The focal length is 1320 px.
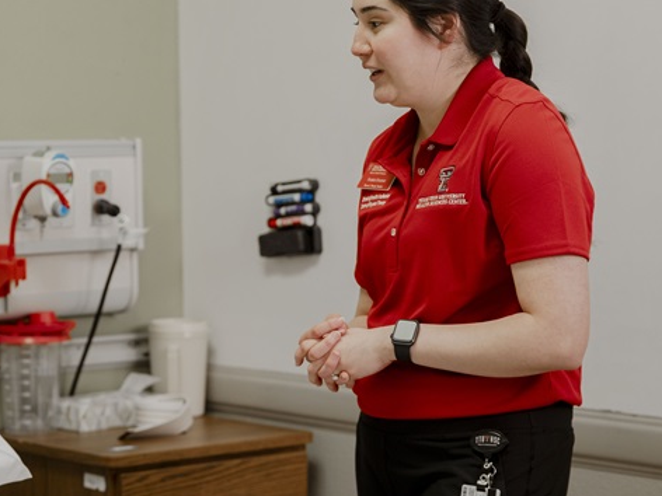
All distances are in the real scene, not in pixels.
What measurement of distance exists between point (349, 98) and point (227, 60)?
1.44ft

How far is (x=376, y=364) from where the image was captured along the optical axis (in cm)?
184

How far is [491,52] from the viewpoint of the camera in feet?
6.41

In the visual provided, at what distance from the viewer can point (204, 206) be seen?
332 centimetres

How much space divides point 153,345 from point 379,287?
51.2 inches

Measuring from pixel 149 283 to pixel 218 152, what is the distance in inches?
14.8

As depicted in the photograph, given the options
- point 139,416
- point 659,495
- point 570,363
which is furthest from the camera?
point 139,416

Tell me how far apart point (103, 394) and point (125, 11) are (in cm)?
95

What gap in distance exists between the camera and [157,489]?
2663mm

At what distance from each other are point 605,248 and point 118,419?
1154 millimetres

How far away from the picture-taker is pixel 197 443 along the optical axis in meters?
2.76

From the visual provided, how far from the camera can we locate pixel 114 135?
127 inches

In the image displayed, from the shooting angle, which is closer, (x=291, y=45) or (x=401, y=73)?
(x=401, y=73)

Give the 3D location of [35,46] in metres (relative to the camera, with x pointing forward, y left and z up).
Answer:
(3.08, 0.70, 0.48)

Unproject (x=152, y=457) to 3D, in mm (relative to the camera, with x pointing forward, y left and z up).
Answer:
(2639, 359, -422)

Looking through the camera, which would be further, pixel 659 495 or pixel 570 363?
pixel 659 495

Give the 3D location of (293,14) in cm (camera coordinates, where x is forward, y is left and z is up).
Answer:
(308, 9, 54)

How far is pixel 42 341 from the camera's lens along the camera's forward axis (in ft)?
9.33

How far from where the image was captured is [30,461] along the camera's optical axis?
2833 millimetres

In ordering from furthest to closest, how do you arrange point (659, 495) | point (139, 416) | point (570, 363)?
point (139, 416), point (659, 495), point (570, 363)

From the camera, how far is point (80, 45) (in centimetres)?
316

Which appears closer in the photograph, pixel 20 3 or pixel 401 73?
pixel 401 73

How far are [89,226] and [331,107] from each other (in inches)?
24.7
